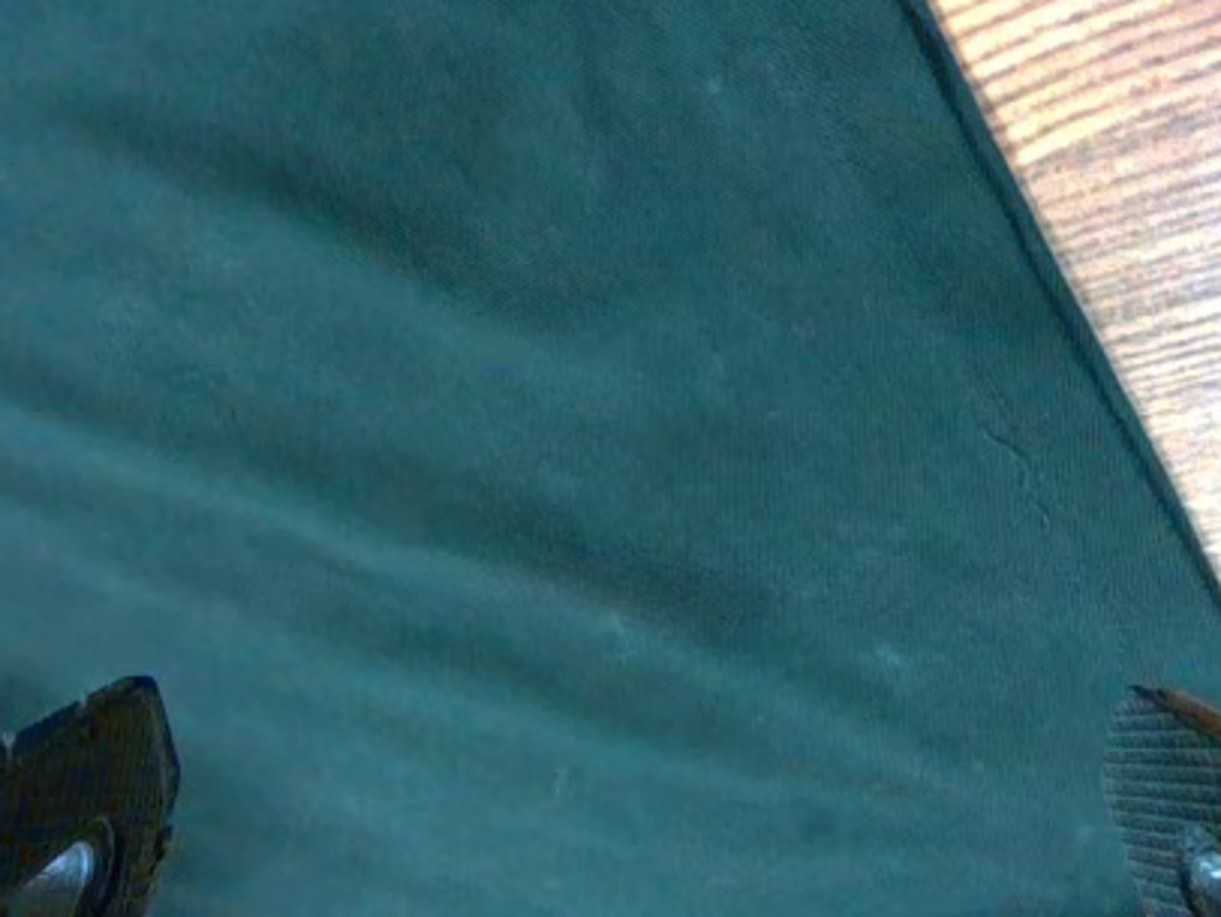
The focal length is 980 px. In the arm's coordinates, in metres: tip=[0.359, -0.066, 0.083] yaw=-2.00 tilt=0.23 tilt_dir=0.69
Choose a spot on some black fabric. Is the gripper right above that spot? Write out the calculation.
Black fabric: at (401, 344)
Spot straight below the gripper: (767, 400)
Error right in the image ≈ -0.075 m
Error up in the image ≈ 0.005 m
Image right, in the arm's axes = (cos(yaw), sin(yaw)) = (cos(-2.00), sin(-2.00)) = (-0.416, -0.909)
Image up, in the arm's axes = (-sin(yaw), cos(yaw)) = (0.909, -0.416)
Move = error right * image right + error up * image up = -0.075 * (-0.416, -0.909) + 0.005 * (0.909, -0.416) = (0.036, 0.066) m
New position = tip + move = (0.359, -0.066) + (0.036, 0.066) = (0.395, 0.000) m
Length of the move = sqrt(0.036^2 + 0.066^2) = 0.075 m
Lined up (within 0.02 m)? 0.075 >= 0.02, so no
